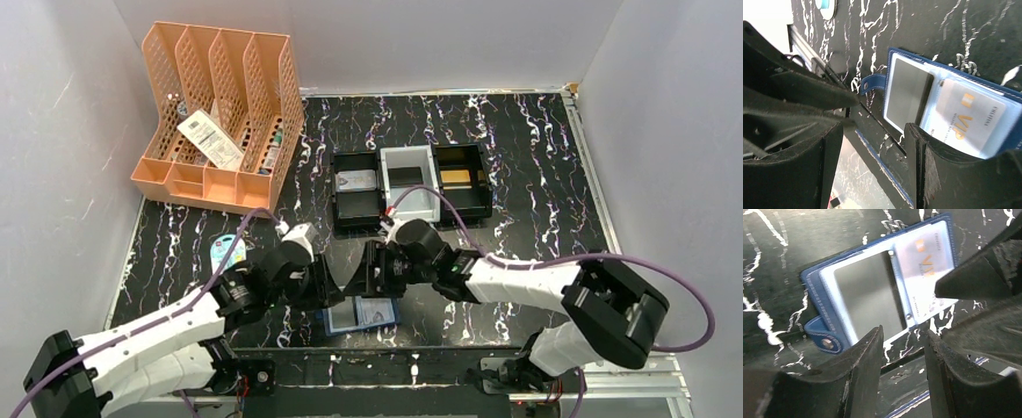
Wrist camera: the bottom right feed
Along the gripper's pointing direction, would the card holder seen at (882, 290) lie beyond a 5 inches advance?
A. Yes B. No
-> B
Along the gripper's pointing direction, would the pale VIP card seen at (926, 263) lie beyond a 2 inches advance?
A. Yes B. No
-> A
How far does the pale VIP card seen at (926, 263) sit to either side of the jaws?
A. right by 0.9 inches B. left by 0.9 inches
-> A
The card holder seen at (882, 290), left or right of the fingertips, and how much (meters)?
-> Left by 0.020 meters.
